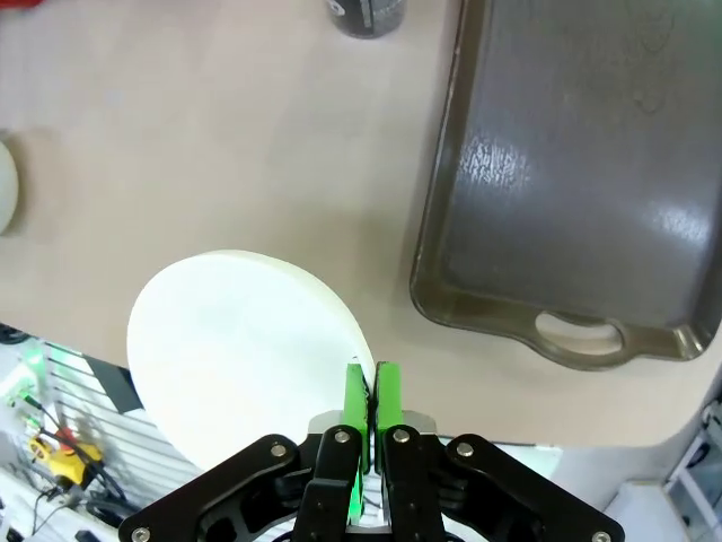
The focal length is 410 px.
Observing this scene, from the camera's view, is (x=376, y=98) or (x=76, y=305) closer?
(x=376, y=98)

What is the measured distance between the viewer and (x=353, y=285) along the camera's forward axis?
0.30 m

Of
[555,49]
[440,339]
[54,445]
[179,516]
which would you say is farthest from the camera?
[54,445]

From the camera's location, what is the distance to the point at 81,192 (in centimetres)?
28.4

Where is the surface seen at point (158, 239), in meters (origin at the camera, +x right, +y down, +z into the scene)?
(-0.165, -0.032, 0.295)

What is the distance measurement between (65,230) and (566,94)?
422 millimetres

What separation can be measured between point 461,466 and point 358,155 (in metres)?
0.22

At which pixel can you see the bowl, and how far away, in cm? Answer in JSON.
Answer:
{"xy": [237, 340], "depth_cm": 16.1}

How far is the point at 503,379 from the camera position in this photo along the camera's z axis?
321mm

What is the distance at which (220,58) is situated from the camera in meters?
0.25

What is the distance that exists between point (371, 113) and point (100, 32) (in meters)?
0.24

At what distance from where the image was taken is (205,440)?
17.1cm

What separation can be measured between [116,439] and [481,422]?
58.7 centimetres

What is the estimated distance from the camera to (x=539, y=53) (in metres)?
0.23

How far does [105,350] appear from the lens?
334mm

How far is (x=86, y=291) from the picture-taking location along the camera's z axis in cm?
31.5

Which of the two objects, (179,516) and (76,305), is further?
(76,305)

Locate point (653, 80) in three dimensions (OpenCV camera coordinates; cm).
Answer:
(21.9, -15.2, 23.1)
